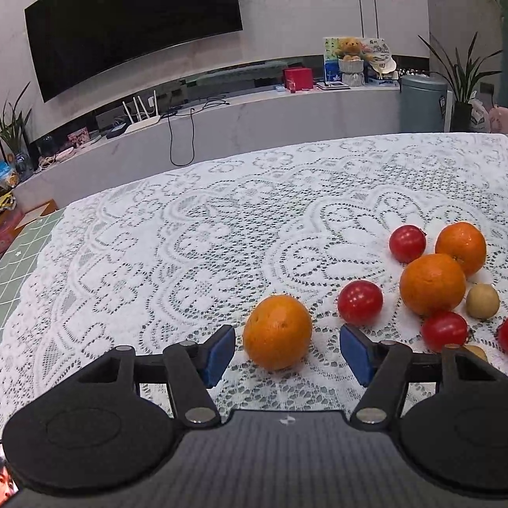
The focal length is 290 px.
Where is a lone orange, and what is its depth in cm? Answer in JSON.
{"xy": [278, 332], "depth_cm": 15.6}
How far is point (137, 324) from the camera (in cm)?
21.2
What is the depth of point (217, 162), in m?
0.435
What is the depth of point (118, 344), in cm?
19.7
